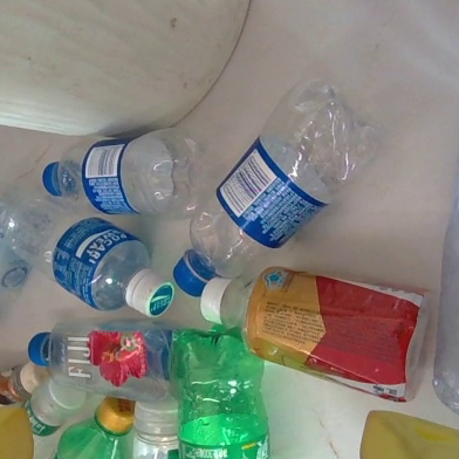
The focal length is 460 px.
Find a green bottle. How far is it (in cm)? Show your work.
Position in the image: (225, 457)
Opposite edges: (180, 441), (269, 434)
Size in pixels = sqrt((269 - 180)**2 + (441 - 434)**2) = 89 px
True size ~ 5.7 cm
Depth = focal length * true size / size in pixels = 460 * 5.7 / 89 = 29.5 cm
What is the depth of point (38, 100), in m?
0.260
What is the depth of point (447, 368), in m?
0.227
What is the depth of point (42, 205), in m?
0.380
